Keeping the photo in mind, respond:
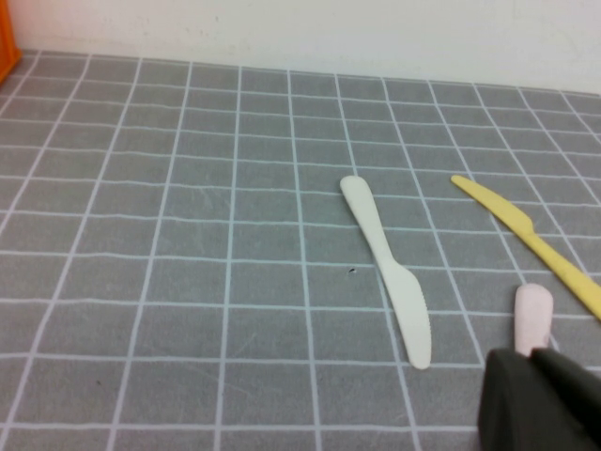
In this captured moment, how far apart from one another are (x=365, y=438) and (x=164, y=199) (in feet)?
0.731

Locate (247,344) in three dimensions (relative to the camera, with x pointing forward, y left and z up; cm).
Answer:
(32.5, 2.9, -6.1)

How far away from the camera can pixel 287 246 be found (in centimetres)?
39.1

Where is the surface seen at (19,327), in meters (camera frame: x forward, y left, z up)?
(0.315, 0.153, -0.049)

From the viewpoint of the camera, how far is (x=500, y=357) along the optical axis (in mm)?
110

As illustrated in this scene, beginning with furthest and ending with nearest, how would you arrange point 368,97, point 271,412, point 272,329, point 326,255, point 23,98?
point 368,97
point 23,98
point 326,255
point 272,329
point 271,412

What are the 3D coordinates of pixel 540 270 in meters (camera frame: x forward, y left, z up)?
(0.401, -0.169, -0.023)

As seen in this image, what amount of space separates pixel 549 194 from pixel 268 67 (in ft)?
0.993

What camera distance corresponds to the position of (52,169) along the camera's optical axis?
429 millimetres

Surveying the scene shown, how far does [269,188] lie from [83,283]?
0.157 meters

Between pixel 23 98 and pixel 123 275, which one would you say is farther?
pixel 23 98

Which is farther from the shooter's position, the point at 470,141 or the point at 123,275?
the point at 470,141

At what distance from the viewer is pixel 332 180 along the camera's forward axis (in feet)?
1.498

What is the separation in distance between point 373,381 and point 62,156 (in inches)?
11.56

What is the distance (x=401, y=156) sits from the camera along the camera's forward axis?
1.630 feet

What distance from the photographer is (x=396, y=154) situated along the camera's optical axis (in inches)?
19.57

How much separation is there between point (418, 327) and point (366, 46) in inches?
13.62

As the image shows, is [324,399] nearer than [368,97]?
Yes

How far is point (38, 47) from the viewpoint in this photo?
1.864 feet

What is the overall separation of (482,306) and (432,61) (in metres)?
0.326

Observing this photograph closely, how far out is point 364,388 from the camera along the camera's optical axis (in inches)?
12.24

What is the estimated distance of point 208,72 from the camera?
0.574 m

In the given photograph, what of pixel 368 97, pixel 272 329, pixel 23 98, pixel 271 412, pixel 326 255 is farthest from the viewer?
pixel 368 97
